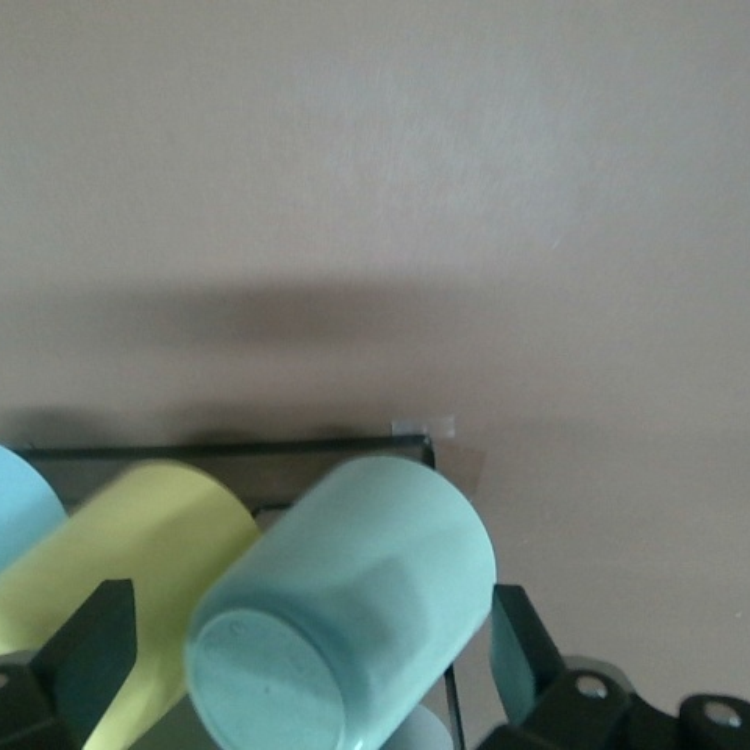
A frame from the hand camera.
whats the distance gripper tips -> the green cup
0.012m
